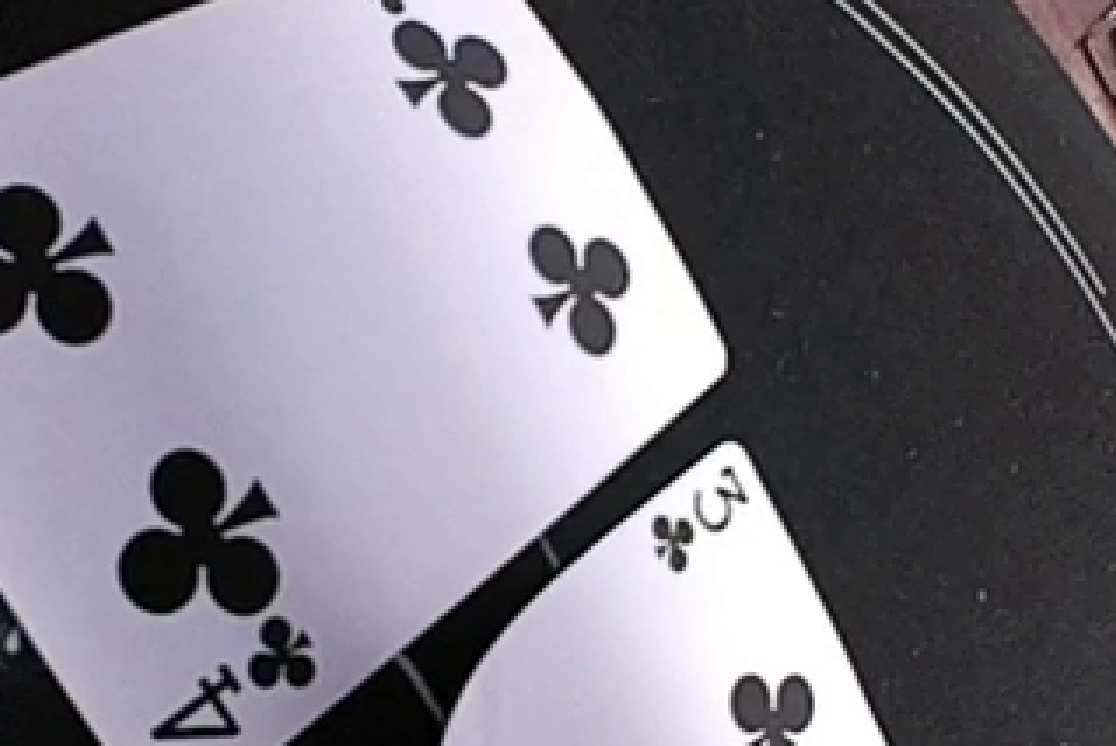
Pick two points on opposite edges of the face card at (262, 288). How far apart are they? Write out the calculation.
Actual span ≈ 6.1 cm
Edges: (114, 41), (453, 605)
Span in the image = sqrt((453 - 114)^2 + (605 - 41)^2) = 658 px
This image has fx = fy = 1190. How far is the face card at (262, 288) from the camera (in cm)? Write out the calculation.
Depth = focal length * actual span / span in the image = 1190 * 6.1 / 658 = 11.0 cm
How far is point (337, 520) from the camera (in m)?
0.10
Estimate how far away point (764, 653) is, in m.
0.13
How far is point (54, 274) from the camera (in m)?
0.10
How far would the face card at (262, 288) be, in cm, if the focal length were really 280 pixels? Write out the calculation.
Depth = focal length * actual span / span in the image = 280 * 6.1 / 658 = 2.6 cm
